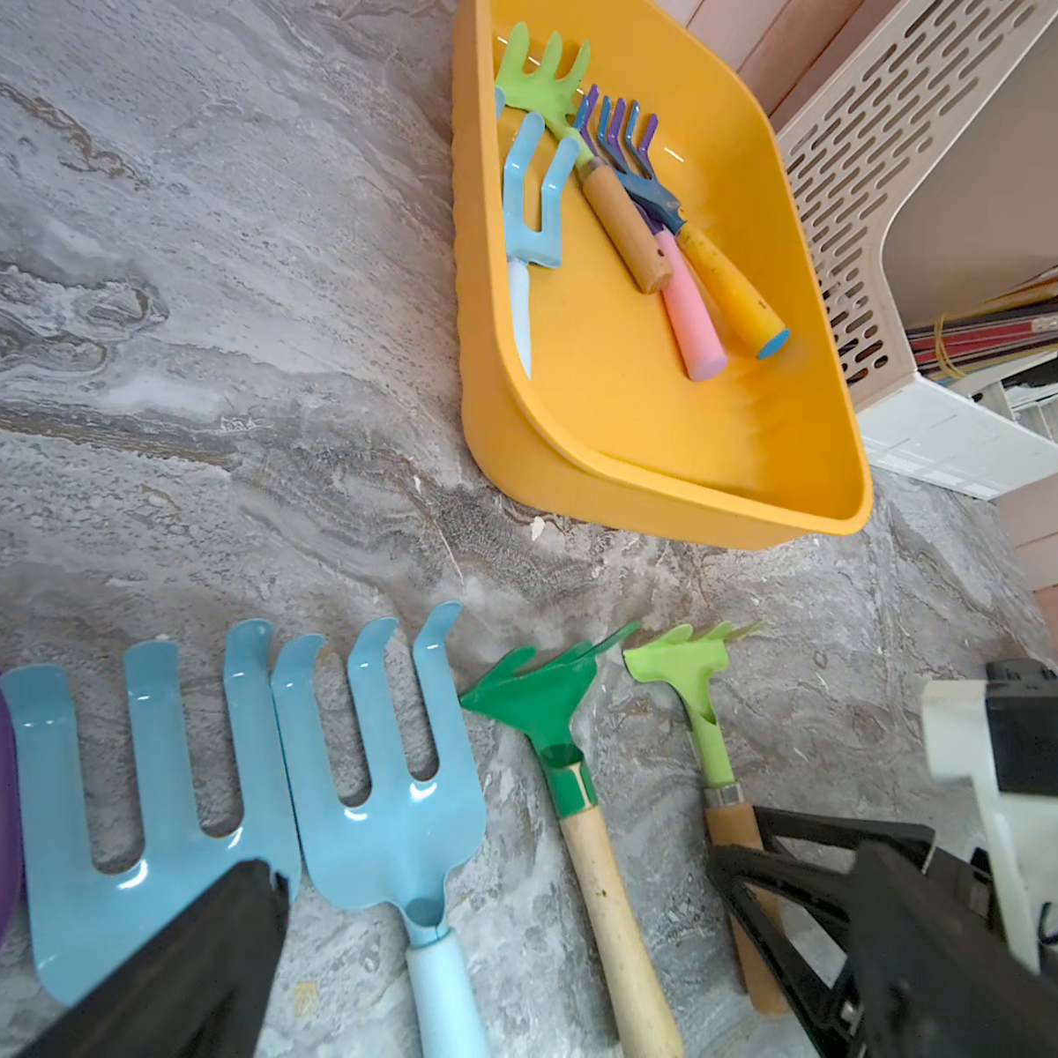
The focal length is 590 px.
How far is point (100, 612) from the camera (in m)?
0.184
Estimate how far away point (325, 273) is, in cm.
27.0
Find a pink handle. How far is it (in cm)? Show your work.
Pixel: (691, 321)
Edges: (657, 230), (711, 377)
Size in the image = sqrt((711 - 657)**2 + (377 - 230)**2) = 157 px
True size ~ 10.2 cm
Depth = focal length * true size / size in the image = 590 * 10.2 / 157 = 38.3 cm
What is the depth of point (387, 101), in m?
0.327
